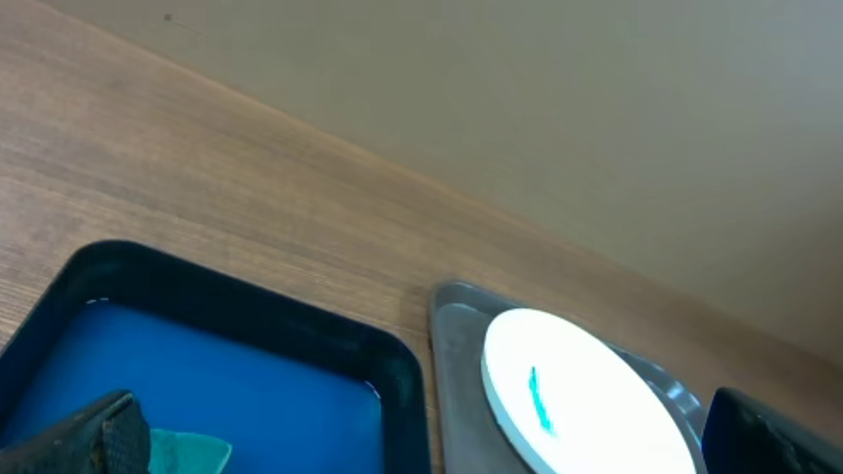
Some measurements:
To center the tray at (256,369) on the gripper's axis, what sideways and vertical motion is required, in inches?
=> Left by 4 inches, then down by 5 inches
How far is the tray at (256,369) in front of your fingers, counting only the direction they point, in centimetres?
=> About 17 centimetres
